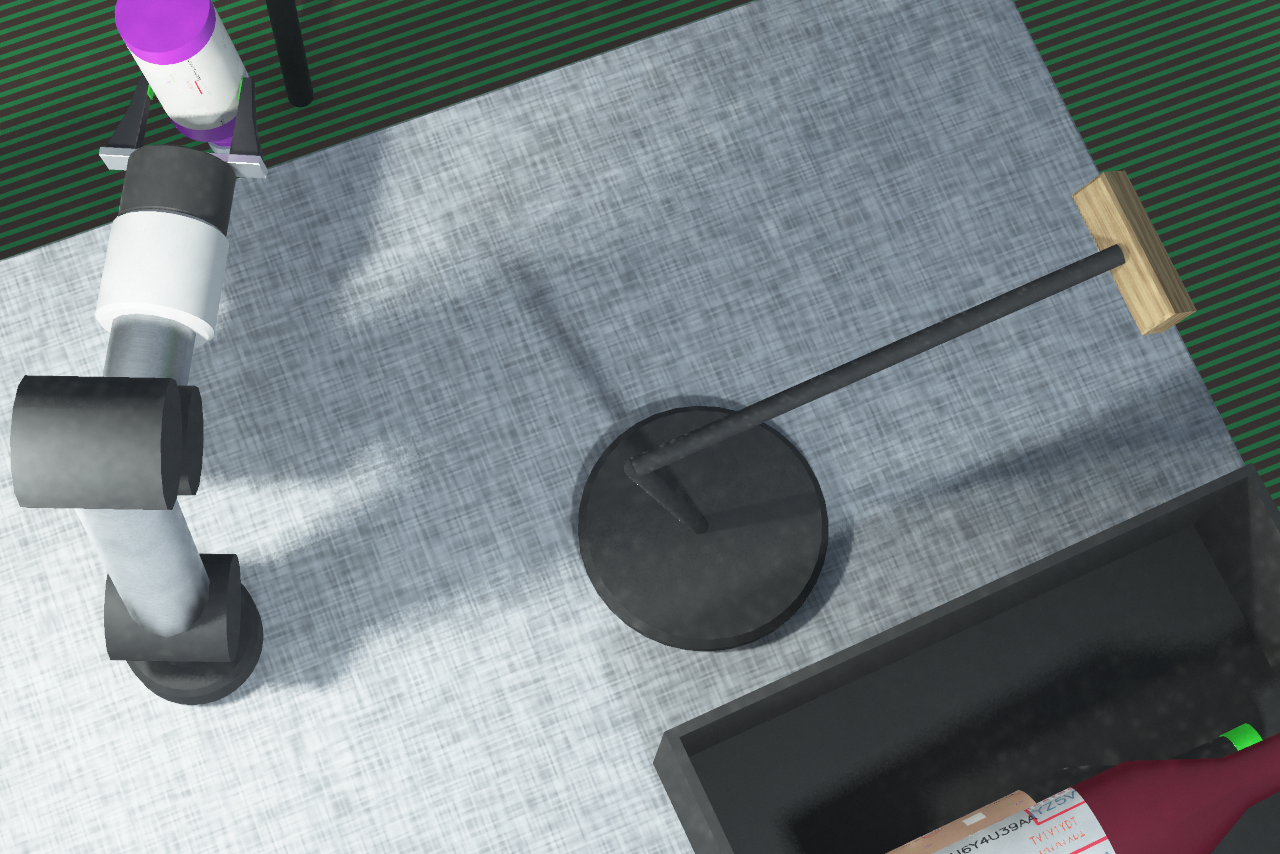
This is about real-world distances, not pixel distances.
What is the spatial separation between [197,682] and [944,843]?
469mm

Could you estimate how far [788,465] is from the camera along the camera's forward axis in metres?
1.461

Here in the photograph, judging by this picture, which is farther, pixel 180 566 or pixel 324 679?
pixel 324 679

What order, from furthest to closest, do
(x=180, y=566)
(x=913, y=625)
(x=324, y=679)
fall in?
(x=324, y=679) > (x=913, y=625) > (x=180, y=566)

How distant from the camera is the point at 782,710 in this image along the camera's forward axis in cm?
140.8

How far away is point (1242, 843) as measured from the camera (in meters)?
1.417

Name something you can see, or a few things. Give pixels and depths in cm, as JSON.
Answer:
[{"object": "bottle", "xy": [186, 64], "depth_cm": 132.1}]

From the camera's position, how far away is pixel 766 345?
59.21 inches

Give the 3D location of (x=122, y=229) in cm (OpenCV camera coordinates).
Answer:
(-30.8, -11.8, 132.8)

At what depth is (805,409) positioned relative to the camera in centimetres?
149.2

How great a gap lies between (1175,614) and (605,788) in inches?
15.37

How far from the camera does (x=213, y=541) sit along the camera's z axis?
1445mm

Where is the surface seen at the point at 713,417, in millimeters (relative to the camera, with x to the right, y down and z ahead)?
(48, -6, 1468)

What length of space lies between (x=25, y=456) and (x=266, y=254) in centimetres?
46.5

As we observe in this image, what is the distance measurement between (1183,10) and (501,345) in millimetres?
1267

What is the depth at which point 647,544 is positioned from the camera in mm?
1440

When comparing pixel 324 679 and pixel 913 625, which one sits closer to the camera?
pixel 913 625

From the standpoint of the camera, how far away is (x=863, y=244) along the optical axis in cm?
153.0
